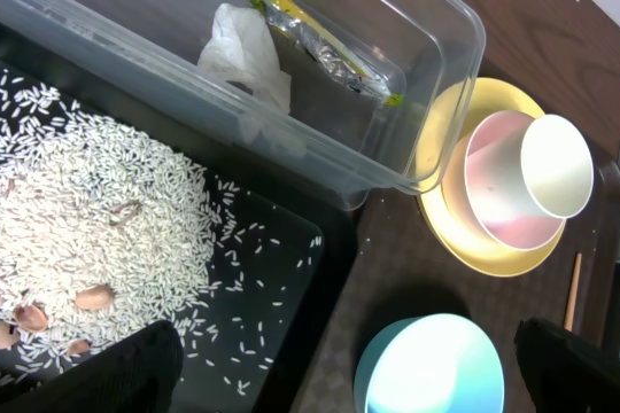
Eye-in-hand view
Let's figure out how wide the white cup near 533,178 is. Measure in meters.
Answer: 0.066 m
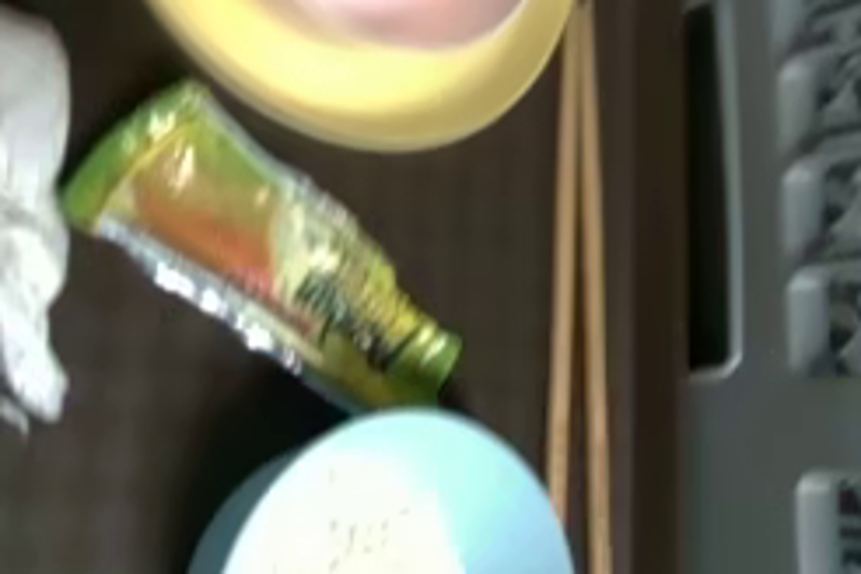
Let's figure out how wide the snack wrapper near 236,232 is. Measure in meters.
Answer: 0.048 m
